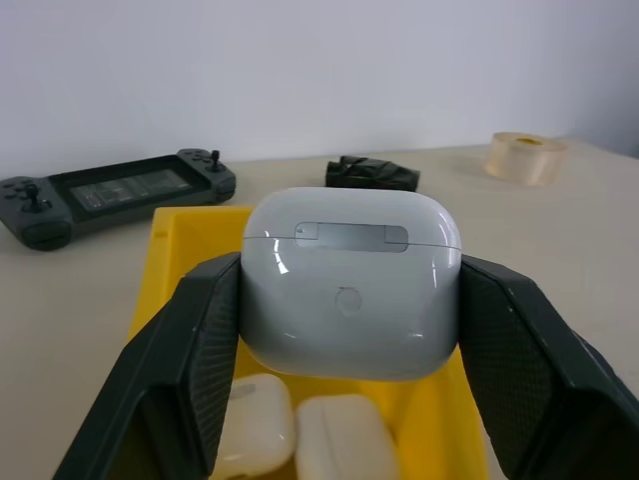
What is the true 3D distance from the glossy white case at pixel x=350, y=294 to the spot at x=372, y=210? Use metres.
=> roughly 0.021 meters
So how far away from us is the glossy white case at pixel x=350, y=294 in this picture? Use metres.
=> roughly 0.086 meters
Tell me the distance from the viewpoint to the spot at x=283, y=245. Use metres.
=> roughly 0.090 meters
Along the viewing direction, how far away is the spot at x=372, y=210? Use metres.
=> roughly 0.093 meters
